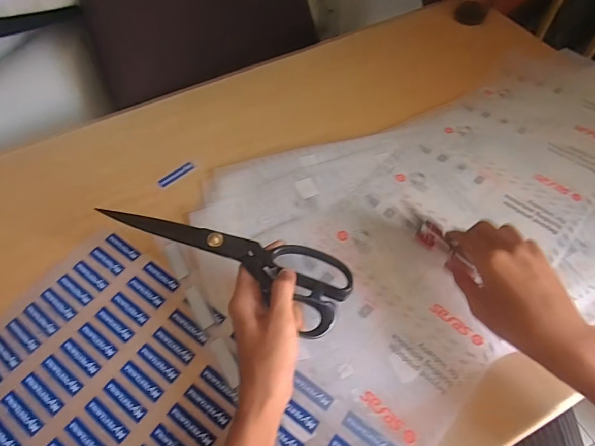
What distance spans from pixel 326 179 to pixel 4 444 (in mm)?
404

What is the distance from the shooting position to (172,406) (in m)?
0.364

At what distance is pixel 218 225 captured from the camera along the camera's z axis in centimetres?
45.4

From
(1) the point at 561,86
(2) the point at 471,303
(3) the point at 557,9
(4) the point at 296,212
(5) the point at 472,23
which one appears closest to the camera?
(2) the point at 471,303

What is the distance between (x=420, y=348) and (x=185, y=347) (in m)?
0.228

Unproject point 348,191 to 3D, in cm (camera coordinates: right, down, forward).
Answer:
(6.0, -3.8, 47.5)

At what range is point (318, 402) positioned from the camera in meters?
0.361

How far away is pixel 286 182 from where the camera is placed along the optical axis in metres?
0.488

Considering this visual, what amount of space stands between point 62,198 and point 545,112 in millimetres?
646

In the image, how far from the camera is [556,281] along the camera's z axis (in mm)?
335

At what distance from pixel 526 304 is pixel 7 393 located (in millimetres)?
459

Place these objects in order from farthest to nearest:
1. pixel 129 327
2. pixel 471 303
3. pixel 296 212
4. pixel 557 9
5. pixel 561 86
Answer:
1. pixel 557 9
2. pixel 561 86
3. pixel 296 212
4. pixel 129 327
5. pixel 471 303

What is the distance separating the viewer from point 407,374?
37.0cm

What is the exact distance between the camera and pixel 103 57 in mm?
591

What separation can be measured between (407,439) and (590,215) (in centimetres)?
32.1

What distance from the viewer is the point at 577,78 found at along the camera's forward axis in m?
0.573

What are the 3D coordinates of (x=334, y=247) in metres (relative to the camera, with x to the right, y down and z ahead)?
(0.040, 0.027, 0.436)

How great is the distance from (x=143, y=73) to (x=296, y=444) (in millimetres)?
565

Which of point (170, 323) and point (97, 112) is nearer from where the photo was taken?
point (170, 323)

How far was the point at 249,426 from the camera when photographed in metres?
0.307

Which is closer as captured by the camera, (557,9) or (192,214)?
(192,214)

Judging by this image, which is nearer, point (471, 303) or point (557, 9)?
point (471, 303)

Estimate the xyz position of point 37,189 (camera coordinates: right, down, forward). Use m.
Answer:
(-0.339, -0.044, 0.512)
